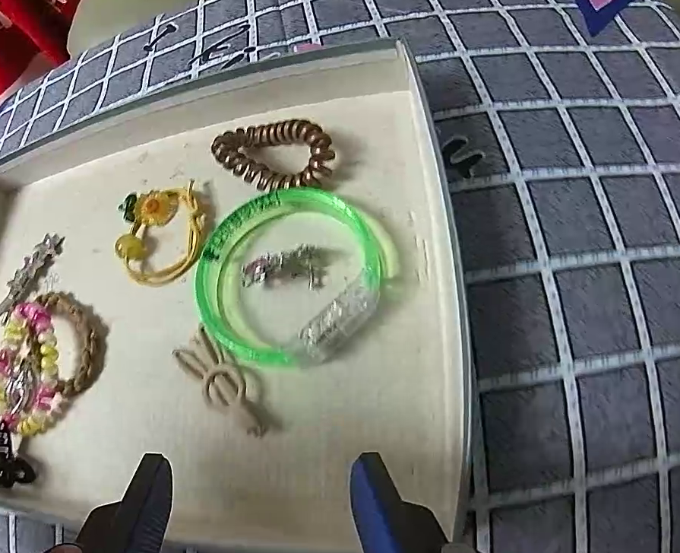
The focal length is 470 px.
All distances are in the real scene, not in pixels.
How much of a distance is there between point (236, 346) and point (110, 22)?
1.646ft

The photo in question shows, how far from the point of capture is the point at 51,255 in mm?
237

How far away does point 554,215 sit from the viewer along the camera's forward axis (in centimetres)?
19.0

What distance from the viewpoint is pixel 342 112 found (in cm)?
23.0

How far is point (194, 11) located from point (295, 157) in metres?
0.187

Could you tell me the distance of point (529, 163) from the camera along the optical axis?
20.2cm

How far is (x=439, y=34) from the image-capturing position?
0.801 ft

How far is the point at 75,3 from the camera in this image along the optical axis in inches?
22.97

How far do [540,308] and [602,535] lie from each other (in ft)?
0.301

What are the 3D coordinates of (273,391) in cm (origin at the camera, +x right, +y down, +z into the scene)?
(-2.6, 4.6, 18.1)

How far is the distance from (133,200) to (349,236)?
0.112 meters

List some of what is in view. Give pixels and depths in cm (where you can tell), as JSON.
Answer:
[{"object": "green bangle", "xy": [295, 279]}, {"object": "beige rabbit-shaped clip", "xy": [222, 386], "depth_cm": 18.4}]

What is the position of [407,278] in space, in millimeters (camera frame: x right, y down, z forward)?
(28, 1, 190)

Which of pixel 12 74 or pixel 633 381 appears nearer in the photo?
pixel 633 381

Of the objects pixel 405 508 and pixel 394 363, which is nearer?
pixel 405 508

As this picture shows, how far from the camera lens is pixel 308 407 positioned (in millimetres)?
176

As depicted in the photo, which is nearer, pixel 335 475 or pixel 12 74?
pixel 335 475

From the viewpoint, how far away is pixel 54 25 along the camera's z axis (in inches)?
23.45
